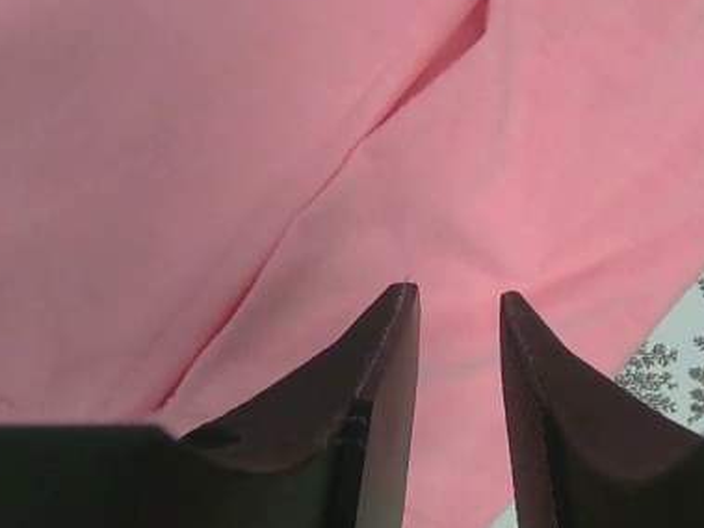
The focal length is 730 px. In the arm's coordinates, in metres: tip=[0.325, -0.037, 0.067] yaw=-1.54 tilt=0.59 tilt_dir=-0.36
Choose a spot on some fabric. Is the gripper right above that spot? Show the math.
Fabric: at (255, 45)
Where the gripper would land: (408, 217)
Error right in the picture ≈ -0.037 m
Error up in the picture ≈ 0.047 m
Picture right, in the arm's axes = (cos(yaw), sin(yaw)) = (cos(-1.54), sin(-1.54)) = (0.031, -1.000)
Picture up, in the arm's axes = (-sin(yaw), cos(yaw)) = (1.000, 0.031)
Move = error right * picture right + error up * picture up = -0.037 * (0.031, -1.000) + 0.047 * (1.000, 0.031) = (0.046, 0.038) m
Goal = tip + move = (0.325, -0.037) + (0.046, 0.038) = (0.371, 0.001) m
Length of the move = sqrt(0.046^2 + 0.038^2) = 0.060 m
Lined up (within 0.02 m)? 0.060 >= 0.02, so no
